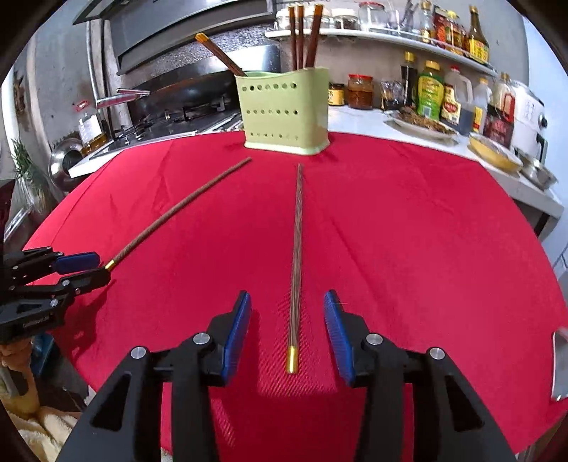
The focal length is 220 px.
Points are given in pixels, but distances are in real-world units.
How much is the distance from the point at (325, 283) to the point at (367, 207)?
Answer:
My estimate is 10.4 cm.
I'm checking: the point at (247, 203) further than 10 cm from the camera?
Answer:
yes
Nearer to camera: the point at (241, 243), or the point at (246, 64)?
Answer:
Should be the point at (241, 243).
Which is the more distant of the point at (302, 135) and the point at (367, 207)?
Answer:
That's the point at (302, 135).
